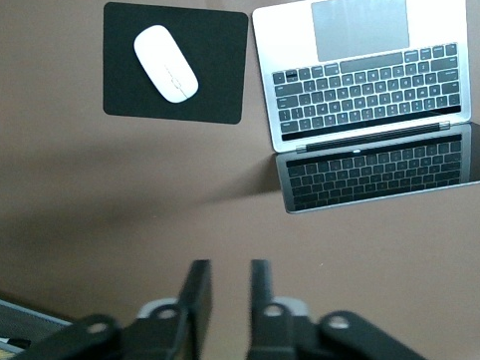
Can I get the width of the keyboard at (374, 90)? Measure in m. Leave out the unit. 0.097
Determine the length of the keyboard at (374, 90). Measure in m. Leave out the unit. 0.272
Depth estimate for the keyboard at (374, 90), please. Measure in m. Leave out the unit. 0.567
